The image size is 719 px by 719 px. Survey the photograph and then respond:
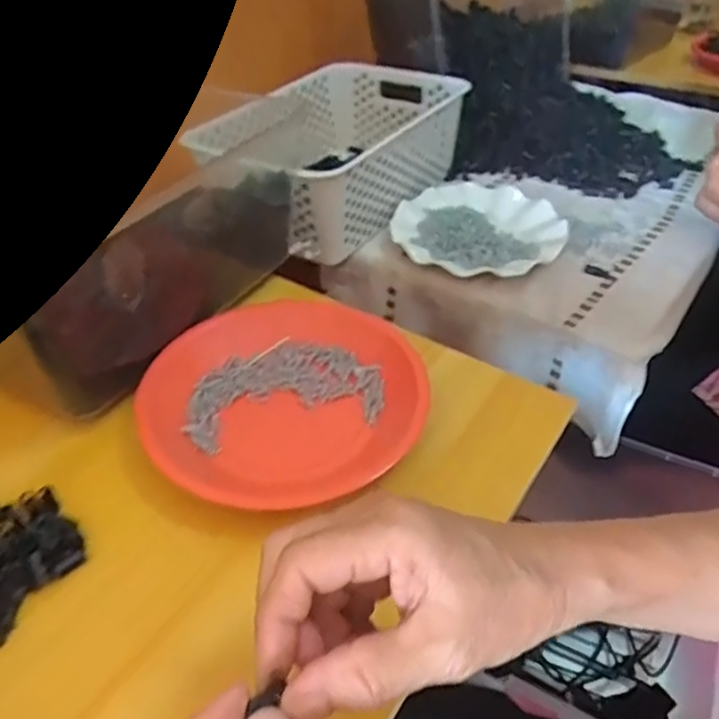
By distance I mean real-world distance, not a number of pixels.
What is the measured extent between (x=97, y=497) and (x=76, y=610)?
0.07m

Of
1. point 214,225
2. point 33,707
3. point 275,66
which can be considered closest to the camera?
point 33,707

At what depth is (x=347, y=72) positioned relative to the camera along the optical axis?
82.0cm

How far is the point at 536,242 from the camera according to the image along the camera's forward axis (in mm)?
659

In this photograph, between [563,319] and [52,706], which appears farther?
[563,319]

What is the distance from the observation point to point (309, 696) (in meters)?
0.22

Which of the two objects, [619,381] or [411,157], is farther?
[411,157]

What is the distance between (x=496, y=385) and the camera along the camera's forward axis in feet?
1.58

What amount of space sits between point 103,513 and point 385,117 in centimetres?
65.7

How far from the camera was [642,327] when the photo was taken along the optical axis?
0.56 m

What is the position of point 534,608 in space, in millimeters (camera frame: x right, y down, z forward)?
(67, 96, 235)

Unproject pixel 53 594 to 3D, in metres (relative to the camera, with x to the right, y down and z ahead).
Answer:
(-0.169, 0.130, 0.337)

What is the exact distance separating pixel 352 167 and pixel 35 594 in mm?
440

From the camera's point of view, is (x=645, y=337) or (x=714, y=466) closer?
(x=645, y=337)

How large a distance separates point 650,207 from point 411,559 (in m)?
0.65

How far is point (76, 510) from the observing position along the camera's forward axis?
0.37 metres

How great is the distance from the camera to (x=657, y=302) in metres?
0.59

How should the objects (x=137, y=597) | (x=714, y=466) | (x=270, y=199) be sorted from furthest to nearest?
(x=714, y=466) > (x=270, y=199) > (x=137, y=597)

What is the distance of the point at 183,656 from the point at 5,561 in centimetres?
12.0

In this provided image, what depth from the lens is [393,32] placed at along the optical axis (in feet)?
2.63

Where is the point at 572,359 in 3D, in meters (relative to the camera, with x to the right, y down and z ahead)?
(0.200, 0.000, 0.572)

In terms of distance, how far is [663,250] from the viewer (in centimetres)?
65.7

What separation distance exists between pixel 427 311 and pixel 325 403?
0.25m
